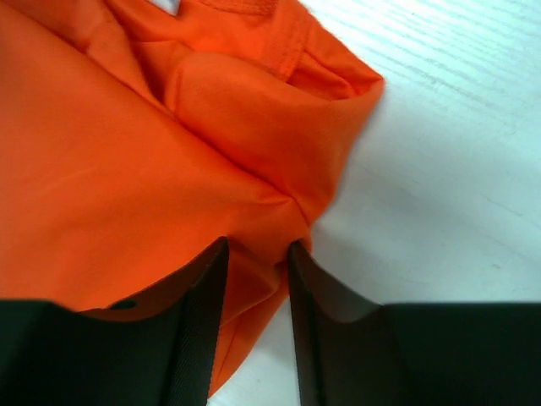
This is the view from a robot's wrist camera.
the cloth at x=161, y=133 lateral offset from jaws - left by 4.0 centimetres
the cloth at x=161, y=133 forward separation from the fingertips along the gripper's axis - 3.0 centimetres
